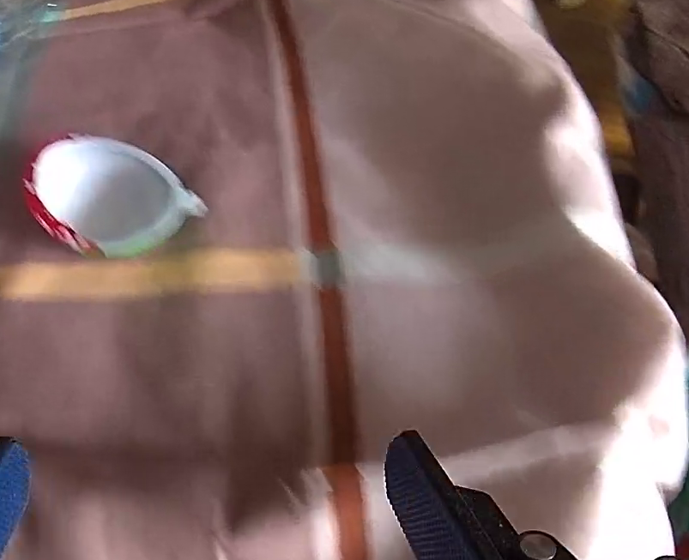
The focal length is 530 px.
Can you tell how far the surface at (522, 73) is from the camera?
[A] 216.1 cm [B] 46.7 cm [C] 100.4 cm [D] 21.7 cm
D

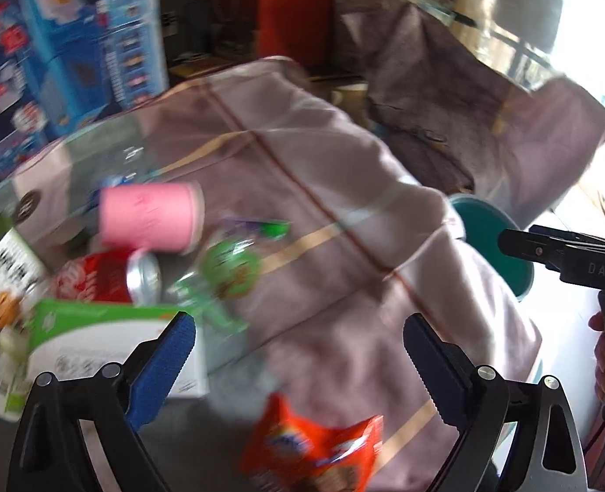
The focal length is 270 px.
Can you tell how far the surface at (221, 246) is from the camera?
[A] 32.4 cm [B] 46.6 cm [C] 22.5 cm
C

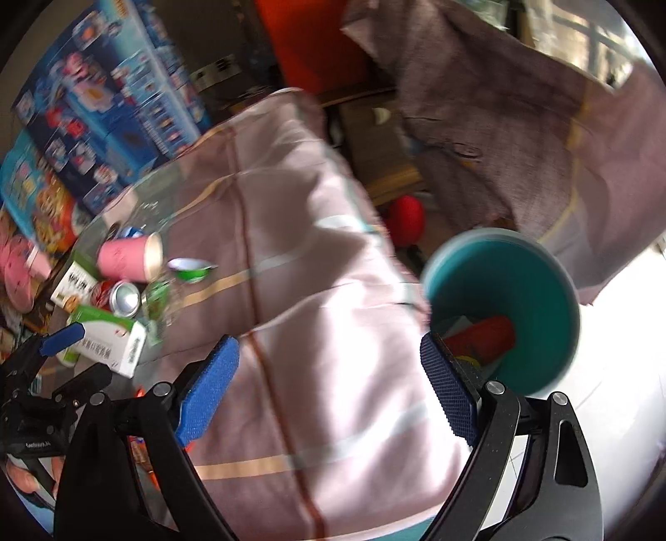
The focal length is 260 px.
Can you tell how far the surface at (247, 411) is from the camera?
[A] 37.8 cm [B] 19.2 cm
B

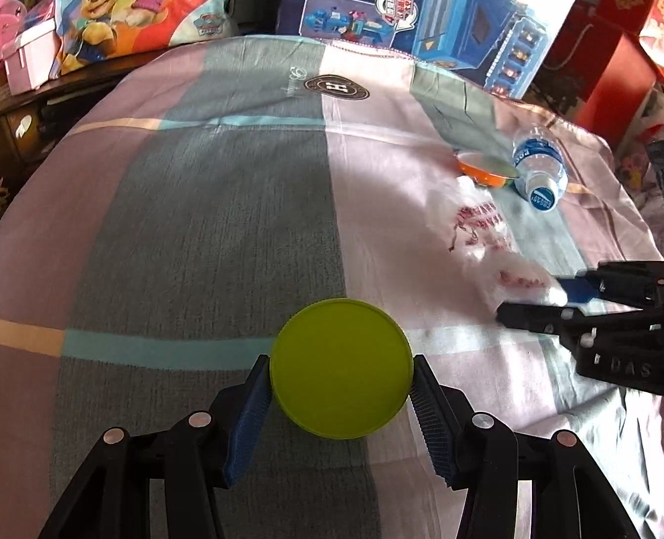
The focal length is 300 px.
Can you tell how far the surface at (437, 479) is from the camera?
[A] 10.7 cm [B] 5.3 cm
A

